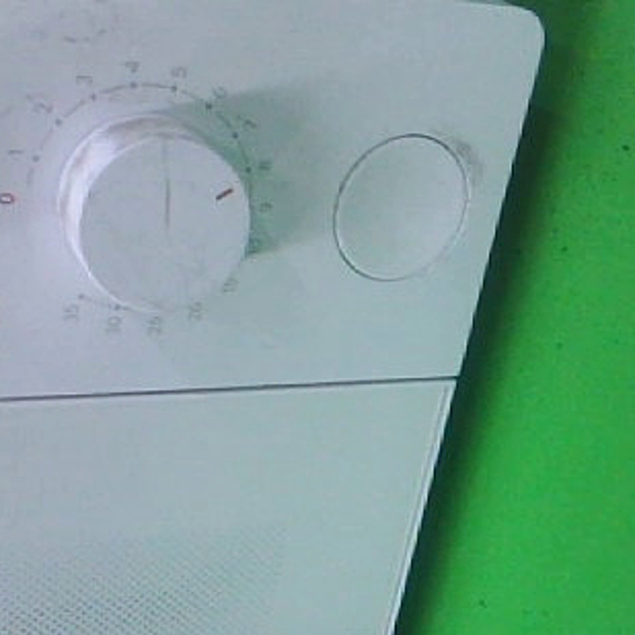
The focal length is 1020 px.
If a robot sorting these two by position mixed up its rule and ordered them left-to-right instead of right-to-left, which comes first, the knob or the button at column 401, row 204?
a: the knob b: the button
a
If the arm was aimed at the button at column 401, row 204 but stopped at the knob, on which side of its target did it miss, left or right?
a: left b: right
a
